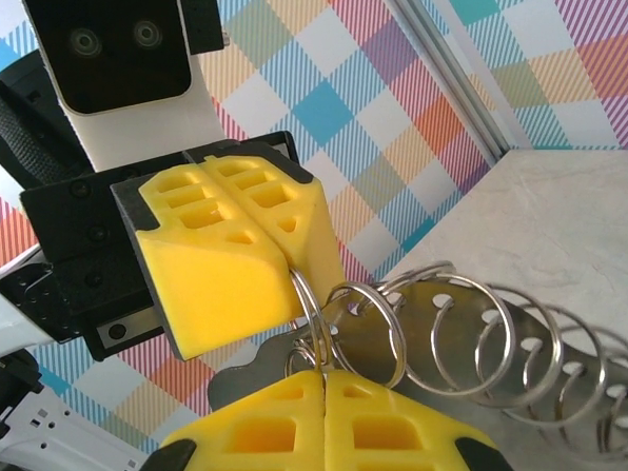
<question>Camera distance of point (255, 285), in centimetres? Leave out the unit.</question>
<answer>8.7</answer>
<question>Depth reading at point (41, 212), in centimetres? Leave out the unit.</question>
<answer>13.0</answer>
<question>Say the depth of point (408, 0). (Unit: centimetres) Leave out the unit.</question>
<answer>74.0</answer>
<question>Which sits closer to the camera, point (115, 325) or point (295, 379), in this frame?</question>
<answer>point (295, 379)</answer>
<question>Q: distance between point (376, 44) and point (255, 285), in centimetres? Leave out the unit.</question>
<answer>77.8</answer>
<question>Distance from camera to point (376, 44): does it exceed 130 centimeters?</question>
<answer>no</answer>
<question>Tell me how far into the scene point (124, 393) sits, measured from the camera. (Unit: centimetres) Leave out the unit.</question>
<answer>74.5</answer>
